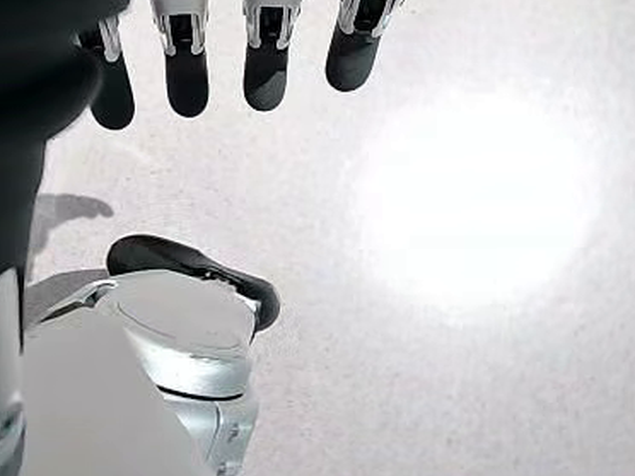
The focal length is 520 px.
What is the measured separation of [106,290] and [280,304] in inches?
12.50

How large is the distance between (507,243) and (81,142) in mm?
497

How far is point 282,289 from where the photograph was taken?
590mm

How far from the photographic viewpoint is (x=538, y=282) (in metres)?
0.622

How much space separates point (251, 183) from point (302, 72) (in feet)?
0.460

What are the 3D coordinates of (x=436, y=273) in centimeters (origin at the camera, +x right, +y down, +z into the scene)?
(12.8, 4.1, 61.0)

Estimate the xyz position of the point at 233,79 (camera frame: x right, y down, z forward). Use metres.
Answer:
(-0.098, -0.183, 0.595)

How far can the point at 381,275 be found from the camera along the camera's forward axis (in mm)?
603

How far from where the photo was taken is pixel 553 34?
2.041ft

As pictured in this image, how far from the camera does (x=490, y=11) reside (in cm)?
61.6

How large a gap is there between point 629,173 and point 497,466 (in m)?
0.352

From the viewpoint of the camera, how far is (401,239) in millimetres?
606

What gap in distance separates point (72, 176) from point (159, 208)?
0.110m

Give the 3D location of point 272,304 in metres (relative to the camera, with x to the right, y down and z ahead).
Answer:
(-0.051, 0.074, 0.575)

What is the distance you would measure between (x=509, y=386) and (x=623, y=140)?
297mm

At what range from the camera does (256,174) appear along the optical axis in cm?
59.3

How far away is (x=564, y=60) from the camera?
2.044ft

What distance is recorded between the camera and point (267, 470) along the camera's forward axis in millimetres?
594
